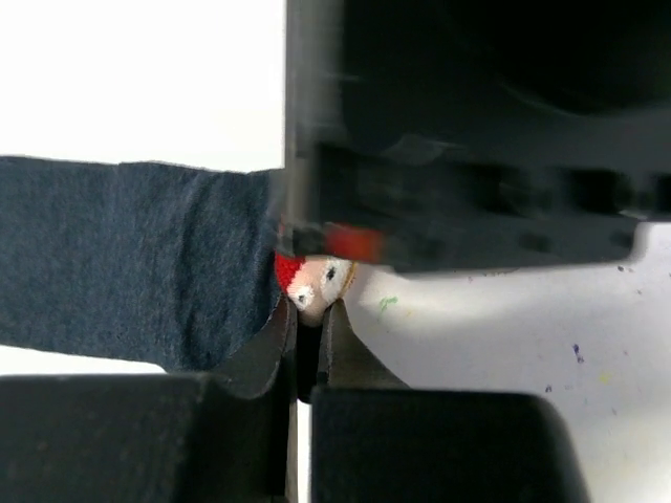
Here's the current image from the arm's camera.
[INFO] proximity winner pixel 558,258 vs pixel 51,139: Pixel 558,258.
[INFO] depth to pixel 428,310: 15.2 centimetres.
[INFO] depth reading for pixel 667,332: 13.9 centimetres.
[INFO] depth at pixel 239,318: 16.0 centimetres.
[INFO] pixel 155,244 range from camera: 16.4 centimetres.
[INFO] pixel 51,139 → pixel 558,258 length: 20.7 centimetres.
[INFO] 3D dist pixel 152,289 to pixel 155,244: 1.8 centimetres.
